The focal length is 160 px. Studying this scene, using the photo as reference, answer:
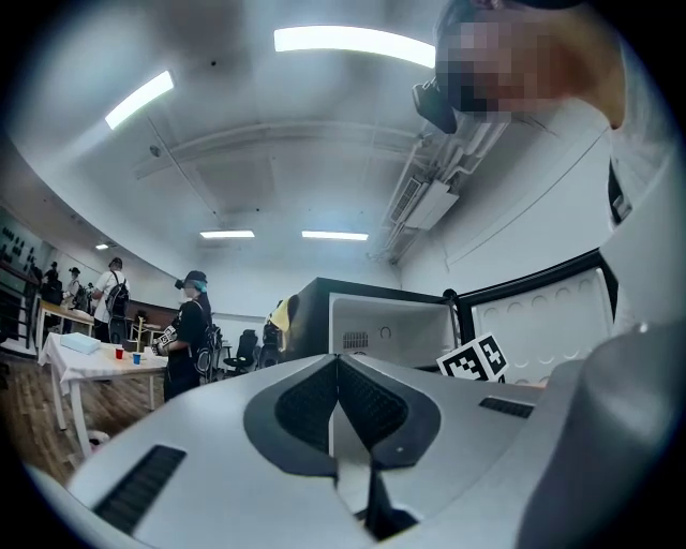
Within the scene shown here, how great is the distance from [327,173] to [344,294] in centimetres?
268.3

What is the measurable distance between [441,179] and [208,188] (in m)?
3.87

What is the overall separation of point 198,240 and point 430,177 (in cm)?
551.1

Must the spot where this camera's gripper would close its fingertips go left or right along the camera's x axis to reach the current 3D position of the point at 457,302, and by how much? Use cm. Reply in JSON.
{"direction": "right", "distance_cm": 30.4}

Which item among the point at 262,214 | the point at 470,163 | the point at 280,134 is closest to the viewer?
the point at 470,163

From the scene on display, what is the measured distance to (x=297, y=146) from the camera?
183.5 centimetres

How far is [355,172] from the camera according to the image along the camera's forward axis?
91.76 inches

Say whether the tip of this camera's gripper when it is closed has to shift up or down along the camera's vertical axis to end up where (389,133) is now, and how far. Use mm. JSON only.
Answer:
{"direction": "up", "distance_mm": 1976}

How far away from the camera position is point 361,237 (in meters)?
2.98

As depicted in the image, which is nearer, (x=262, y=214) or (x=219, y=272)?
(x=262, y=214)

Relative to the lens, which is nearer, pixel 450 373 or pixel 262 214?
pixel 450 373

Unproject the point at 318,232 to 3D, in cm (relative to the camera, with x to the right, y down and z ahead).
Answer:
(-43.1, -75.6, 282.8)

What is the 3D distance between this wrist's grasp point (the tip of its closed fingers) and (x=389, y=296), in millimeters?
202

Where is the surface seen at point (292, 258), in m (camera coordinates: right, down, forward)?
(-1.378, -0.414, 4.257)

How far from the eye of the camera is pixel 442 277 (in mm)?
2659

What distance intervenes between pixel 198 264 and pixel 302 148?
4248 mm

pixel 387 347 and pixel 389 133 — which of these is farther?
pixel 389 133

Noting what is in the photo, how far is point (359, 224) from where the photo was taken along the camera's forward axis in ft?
11.55

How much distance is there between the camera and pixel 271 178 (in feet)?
7.75

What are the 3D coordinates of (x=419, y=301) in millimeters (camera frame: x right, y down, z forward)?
(175, 63, 346)

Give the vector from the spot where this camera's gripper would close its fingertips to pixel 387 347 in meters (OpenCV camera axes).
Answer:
(0.144, 0.198, 0.402)

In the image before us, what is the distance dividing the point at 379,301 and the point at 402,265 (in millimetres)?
4307

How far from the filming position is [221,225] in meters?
3.23

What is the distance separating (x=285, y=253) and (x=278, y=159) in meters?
2.65

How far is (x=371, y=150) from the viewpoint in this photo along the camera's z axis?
1891 mm

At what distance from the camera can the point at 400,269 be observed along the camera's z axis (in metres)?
4.38

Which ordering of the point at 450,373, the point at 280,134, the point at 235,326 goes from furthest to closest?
the point at 235,326
the point at 280,134
the point at 450,373
